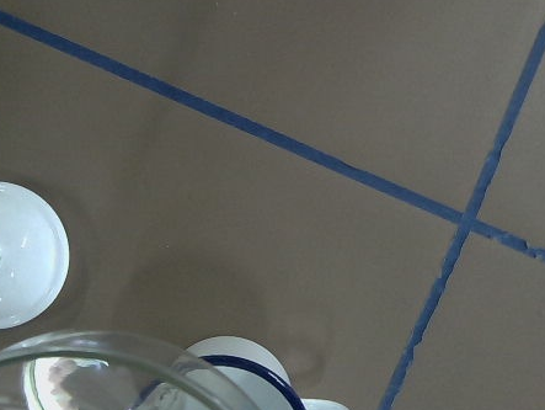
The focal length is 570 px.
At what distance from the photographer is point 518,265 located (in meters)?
0.430

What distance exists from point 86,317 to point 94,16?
224mm

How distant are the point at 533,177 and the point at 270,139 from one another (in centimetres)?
19.8

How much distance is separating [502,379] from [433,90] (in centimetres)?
22.2

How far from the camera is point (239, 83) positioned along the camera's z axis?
43.0 cm

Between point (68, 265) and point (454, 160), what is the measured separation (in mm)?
299

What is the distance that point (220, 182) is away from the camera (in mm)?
427

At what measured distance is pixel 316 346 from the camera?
42.4cm

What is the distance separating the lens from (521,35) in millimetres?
437

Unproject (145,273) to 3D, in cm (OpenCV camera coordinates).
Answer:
(-9.5, 5.2, 42.3)

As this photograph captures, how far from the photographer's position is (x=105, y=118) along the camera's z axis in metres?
0.426

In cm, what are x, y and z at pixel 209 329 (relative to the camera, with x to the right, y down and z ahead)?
(-4.7, 9.3, 42.3)

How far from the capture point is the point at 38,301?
0.408 metres

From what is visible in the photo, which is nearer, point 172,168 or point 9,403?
point 9,403

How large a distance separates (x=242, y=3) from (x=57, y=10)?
13.8cm

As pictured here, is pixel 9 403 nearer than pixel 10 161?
Yes

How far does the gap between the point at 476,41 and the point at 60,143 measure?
0.319 metres

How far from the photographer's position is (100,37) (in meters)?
0.428

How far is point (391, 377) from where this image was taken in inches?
16.72

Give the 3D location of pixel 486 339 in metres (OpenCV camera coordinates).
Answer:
(0.160, 0.100, 0.427)

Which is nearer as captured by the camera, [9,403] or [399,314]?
[9,403]
